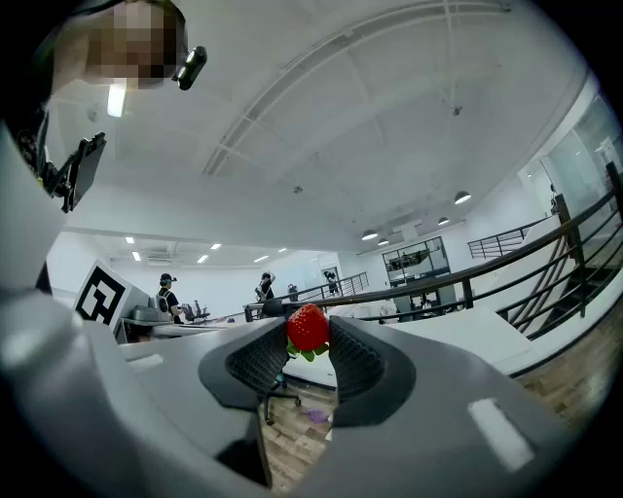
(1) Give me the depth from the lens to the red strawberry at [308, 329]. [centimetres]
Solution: 9.9 cm
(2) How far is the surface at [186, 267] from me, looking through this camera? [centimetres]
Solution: 548.8 cm
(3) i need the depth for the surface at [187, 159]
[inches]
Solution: 69.9 in
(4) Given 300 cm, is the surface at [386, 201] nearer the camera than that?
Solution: No
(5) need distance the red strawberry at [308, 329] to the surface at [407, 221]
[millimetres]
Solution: 7628 mm
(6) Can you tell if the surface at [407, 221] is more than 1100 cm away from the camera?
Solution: No
